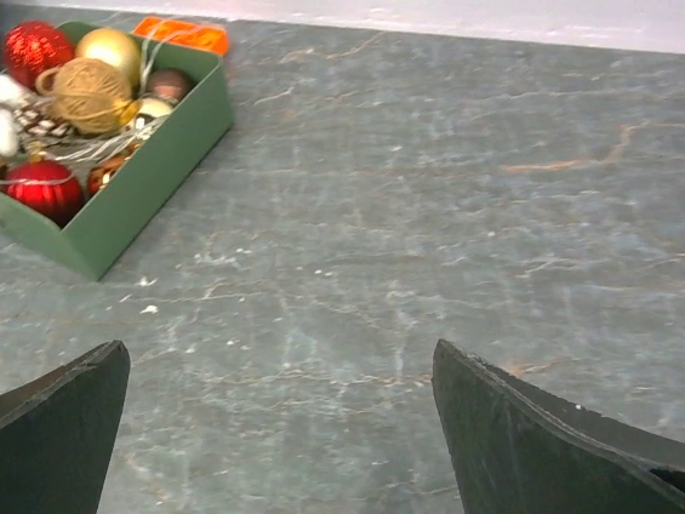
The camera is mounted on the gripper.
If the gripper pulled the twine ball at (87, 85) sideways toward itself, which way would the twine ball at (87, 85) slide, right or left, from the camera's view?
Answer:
right
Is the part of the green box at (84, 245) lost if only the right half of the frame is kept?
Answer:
yes
